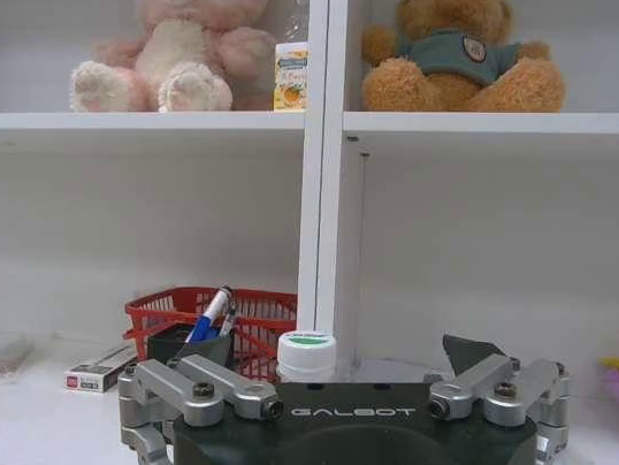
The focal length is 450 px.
Is point [254, 187] less than 100 cm away from where the picture was taken? Answer in JSON.
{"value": true}
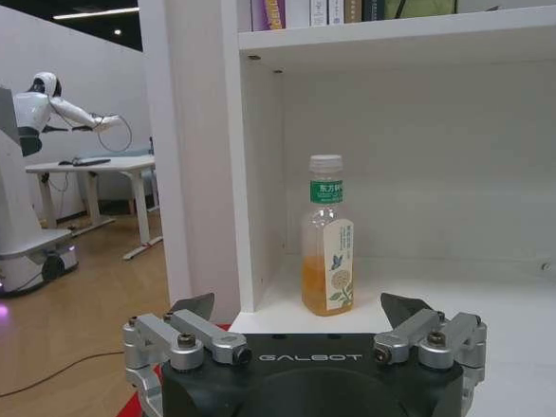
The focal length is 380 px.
Is point [121, 110] less than 300 cm away from where the picture was taken? Answer in JSON.
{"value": false}
